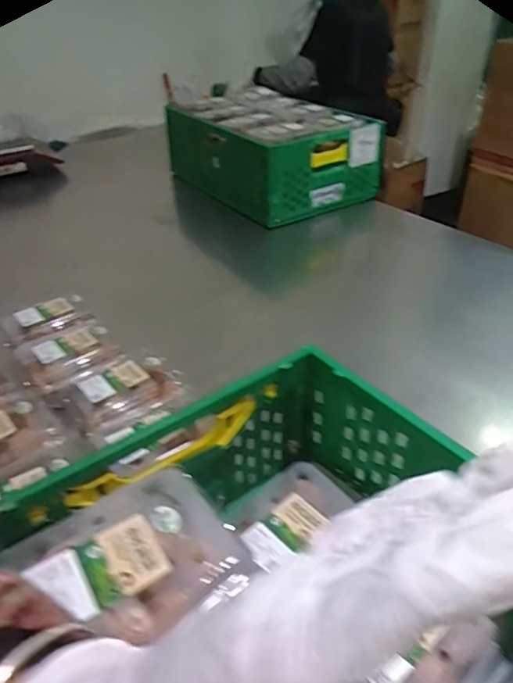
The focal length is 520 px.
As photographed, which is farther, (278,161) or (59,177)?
(59,177)

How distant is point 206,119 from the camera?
1425 mm

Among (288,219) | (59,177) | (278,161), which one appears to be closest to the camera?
(278,161)

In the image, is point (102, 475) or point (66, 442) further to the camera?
point (66, 442)

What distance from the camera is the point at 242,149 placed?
4.182ft

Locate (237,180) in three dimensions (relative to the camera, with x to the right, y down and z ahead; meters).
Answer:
(-0.049, -0.416, 1.335)

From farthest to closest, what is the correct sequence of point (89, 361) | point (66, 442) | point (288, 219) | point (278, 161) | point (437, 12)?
point (437, 12)
point (288, 219)
point (278, 161)
point (89, 361)
point (66, 442)

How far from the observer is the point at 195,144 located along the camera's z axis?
4.689 ft

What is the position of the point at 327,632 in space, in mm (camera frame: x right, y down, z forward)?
(17, 68, 121)

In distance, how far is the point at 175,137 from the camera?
58.60 inches

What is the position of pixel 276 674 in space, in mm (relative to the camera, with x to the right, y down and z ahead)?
(5, 79, 123)

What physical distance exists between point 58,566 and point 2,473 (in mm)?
365

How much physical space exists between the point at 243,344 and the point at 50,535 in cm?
118.1

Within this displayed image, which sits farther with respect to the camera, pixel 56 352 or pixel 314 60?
pixel 314 60

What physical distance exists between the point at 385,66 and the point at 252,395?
2.00m

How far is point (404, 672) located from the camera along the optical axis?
435 mm

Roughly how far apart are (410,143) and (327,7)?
0.86 metres

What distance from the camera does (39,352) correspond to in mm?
841

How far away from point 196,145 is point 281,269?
41.5 cm

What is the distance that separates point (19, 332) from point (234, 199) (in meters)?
0.71

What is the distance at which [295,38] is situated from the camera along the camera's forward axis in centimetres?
191.5

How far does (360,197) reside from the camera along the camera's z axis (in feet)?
4.78

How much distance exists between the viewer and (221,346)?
5.183 feet
